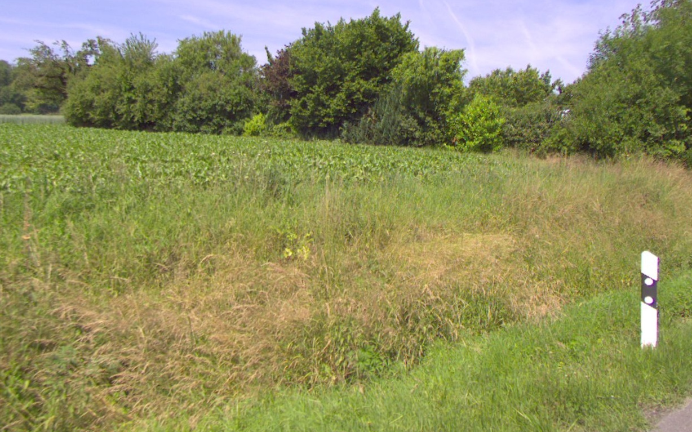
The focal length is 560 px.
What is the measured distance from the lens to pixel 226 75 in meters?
35.3

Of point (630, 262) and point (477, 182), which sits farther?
point (477, 182)

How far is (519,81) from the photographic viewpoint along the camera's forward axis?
134ft

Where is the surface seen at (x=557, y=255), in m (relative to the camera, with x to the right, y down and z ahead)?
(3.21, 0.58, 8.83)

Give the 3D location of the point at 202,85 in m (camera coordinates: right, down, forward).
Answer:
(-9.02, -7.86, 34.15)

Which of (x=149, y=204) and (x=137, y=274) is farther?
(x=149, y=204)

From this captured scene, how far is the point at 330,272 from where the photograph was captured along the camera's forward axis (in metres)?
6.62

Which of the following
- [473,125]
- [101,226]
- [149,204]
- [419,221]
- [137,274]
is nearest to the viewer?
[137,274]

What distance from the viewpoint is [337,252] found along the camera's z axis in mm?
7516

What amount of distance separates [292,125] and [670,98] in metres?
18.6

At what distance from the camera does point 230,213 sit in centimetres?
715

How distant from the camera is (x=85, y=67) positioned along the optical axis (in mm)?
46589

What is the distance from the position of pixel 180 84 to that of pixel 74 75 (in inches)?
504

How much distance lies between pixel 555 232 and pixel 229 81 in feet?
97.0

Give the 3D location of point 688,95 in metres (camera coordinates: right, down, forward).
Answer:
(14.36, -4.92, 24.53)

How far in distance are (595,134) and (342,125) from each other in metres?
12.6

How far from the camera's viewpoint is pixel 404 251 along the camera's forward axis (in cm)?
864

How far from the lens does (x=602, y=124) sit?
2407 centimetres

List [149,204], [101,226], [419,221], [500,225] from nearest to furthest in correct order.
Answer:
[101,226] → [149,204] → [419,221] → [500,225]

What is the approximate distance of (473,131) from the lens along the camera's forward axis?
87.0 ft

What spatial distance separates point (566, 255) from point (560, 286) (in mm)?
1159

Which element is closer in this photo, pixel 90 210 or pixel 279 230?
pixel 90 210

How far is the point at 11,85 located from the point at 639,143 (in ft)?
143
